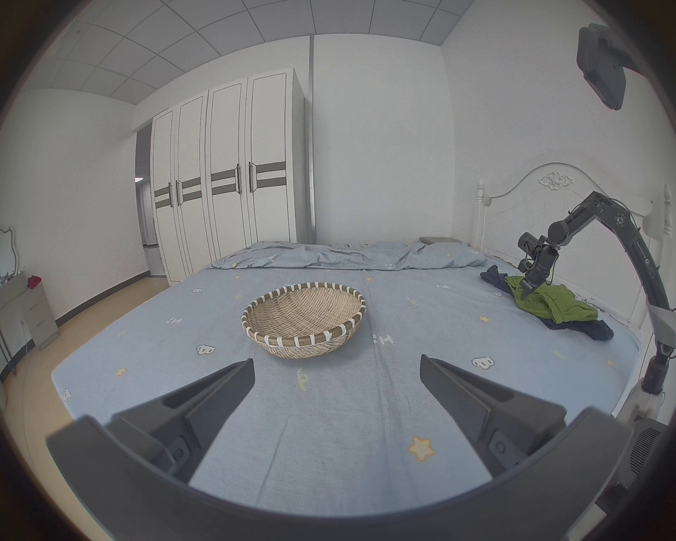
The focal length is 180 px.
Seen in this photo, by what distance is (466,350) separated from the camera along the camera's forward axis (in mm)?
336

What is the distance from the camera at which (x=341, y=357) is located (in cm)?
35.0

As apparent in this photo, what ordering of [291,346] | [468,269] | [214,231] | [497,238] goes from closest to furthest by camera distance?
[291,346], [468,269], [497,238], [214,231]

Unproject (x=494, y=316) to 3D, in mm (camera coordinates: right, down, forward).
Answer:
(480, 139, 443)

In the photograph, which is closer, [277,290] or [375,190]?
[277,290]

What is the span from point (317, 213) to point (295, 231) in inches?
21.29

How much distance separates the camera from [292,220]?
53.97 inches

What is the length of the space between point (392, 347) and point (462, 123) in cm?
218.8

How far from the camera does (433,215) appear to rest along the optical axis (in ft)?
5.911

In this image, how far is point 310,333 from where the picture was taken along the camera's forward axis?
1.424ft

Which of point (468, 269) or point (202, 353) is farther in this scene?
point (468, 269)

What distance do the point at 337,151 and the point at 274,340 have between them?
188.9 cm

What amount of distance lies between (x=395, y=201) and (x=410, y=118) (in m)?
0.925

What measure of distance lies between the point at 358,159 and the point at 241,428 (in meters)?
2.022

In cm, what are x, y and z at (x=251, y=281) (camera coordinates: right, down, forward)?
(-37.6, 4.6, 75.2)

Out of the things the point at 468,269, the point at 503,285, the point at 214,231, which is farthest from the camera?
the point at 214,231

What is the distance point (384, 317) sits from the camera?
482 millimetres

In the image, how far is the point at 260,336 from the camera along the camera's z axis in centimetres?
28.6

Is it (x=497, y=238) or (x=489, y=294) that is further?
(x=497, y=238)

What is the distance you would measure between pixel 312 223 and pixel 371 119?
1.252 metres

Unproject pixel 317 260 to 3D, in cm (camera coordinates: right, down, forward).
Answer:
(-10.3, -5.7, 93.2)

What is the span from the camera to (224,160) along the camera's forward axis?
1.203 metres

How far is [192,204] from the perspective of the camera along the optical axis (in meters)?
1.312
